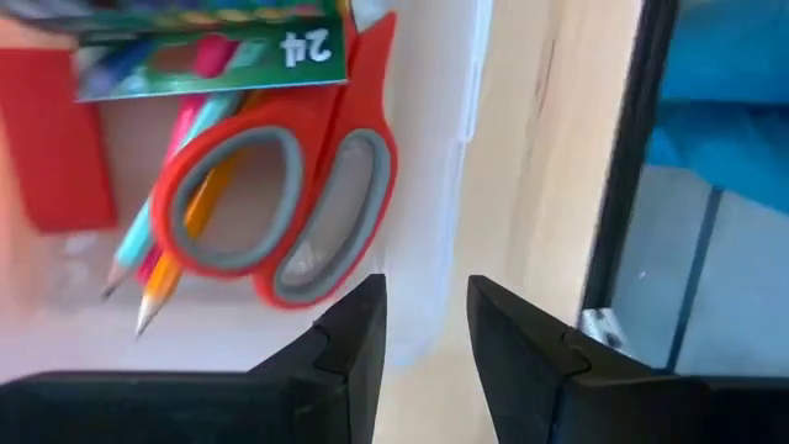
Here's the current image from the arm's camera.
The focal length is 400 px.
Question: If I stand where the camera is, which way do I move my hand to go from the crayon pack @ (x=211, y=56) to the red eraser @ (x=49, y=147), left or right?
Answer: left

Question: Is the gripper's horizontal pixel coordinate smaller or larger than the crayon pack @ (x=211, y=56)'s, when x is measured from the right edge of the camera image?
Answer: smaller

